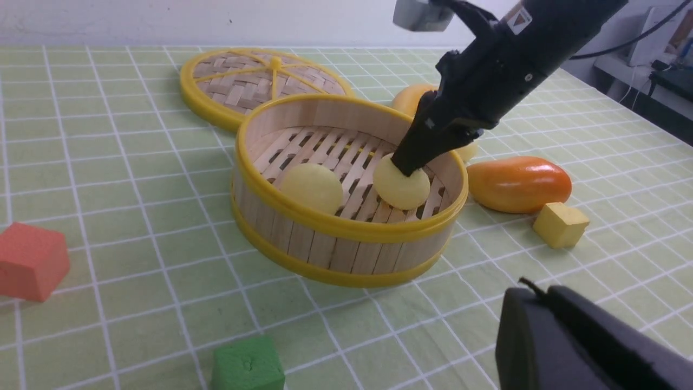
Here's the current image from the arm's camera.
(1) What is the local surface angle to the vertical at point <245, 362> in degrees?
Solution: 89 deg
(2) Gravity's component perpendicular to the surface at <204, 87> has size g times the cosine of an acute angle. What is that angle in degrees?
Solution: 5 deg
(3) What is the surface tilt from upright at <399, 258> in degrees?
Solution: 2 deg
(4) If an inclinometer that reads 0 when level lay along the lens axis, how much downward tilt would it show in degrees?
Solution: 35 deg
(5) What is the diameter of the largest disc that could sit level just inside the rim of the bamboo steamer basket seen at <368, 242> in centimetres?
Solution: 20.7 cm
